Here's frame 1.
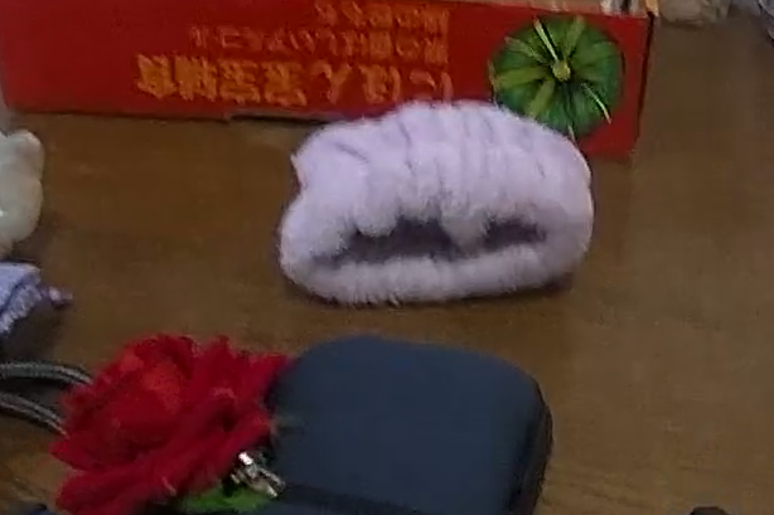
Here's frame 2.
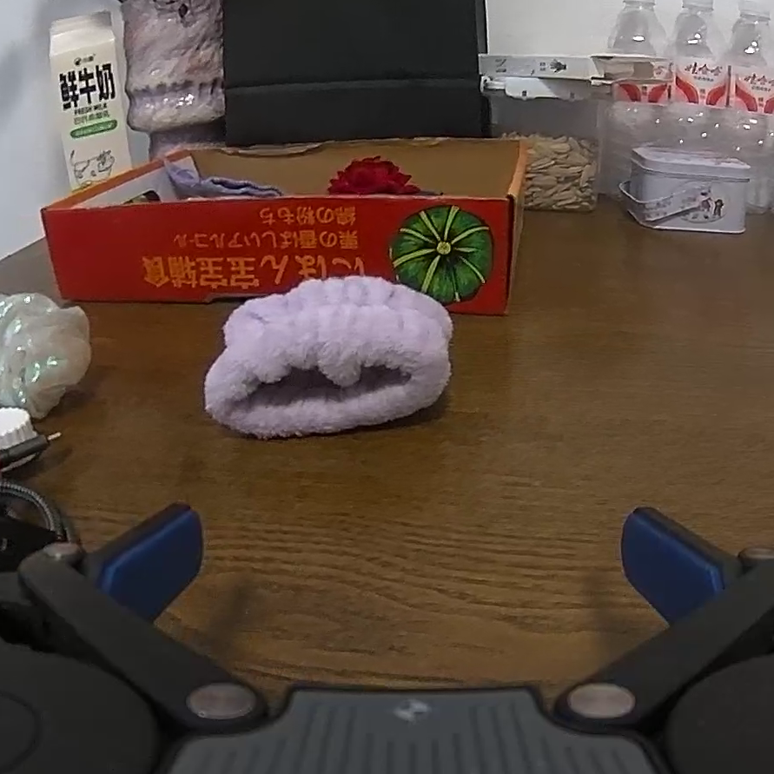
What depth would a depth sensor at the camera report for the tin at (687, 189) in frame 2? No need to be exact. ~52 cm
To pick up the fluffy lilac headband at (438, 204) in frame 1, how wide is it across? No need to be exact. ~7 cm
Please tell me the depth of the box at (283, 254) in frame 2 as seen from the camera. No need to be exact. ~38 cm
